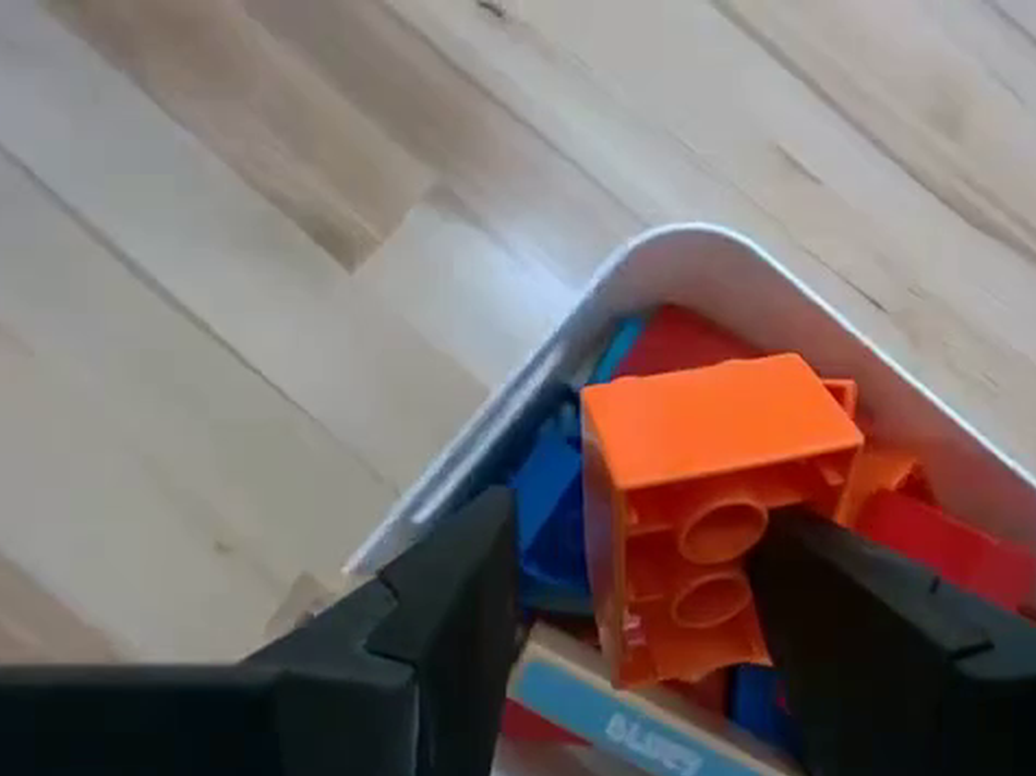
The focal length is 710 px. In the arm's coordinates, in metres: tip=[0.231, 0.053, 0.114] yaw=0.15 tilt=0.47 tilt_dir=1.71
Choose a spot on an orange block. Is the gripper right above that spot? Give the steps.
Orange block: pixel (720, 443)
Where the gripper would land: (639, 517)
Offset right in the picture ≈ 0.008 m
Offset up in the picture ≈ 0.010 m
Picture right, in the arm's axes = (cos(yaw), sin(yaw)) = (cos(0.15), sin(0.15)) = (0.989, 0.149)
Picture up, in the arm's axes = (-sin(yaw), cos(yaw)) = (-0.149, 0.989)
Move = offset right × picture right + offset up × picture up = 0.008 × (0.989, 0.149) + 0.010 × (-0.149, 0.989) = (0.006, 0.011) m
Target = tip + move = (0.231, 0.053) + (0.006, 0.011) = (0.237, 0.064) m
Distance to move = √(0.006² + 0.011²) = 0.013 m
Lined up (within 0.02 m)? 0.013 < 0.02, so yes
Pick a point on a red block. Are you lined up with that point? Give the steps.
Red block: pixel (982, 563)
Where the gripper would land: (639, 517)
Offset right in the picture ≈ 0.083 m
Offset up in the picture ≈ -0.014 m
Picture right, in the arm's axes = (cos(yaw), sin(yaw)) = (cos(0.15), sin(0.15)) = (0.989, 0.149)
Picture up, in the arm's axes = (-sin(yaw), cos(yaw)) = (-0.149, 0.989)
Move = offset right × picture right + offset up × picture up = 0.083 × (0.989, 0.149) + (-0.014) × (-0.149, 0.989) = (0.084, -0.001) m
Target = tip + move = (0.231, 0.053) + (0.084, -0.001) = (0.315, 0.052) m
Distance to move = √(0.084² + (-0.001)²) = 0.084 m
Lined up (within 0.02 m)? 0.084 ≥ 0.02, so no
